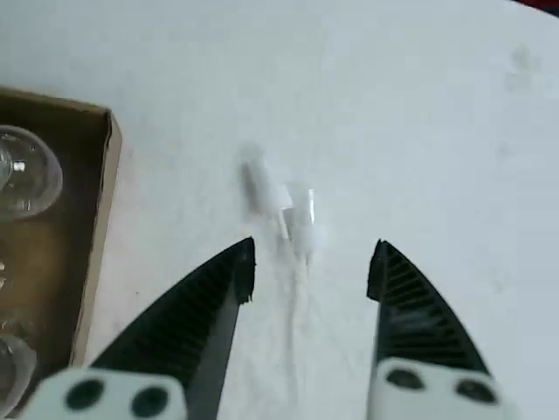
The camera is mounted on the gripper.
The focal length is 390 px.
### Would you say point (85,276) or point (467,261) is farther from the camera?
Point (467,261)

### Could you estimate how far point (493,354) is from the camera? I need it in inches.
12.0 inches

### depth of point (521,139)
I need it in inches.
13.8 inches

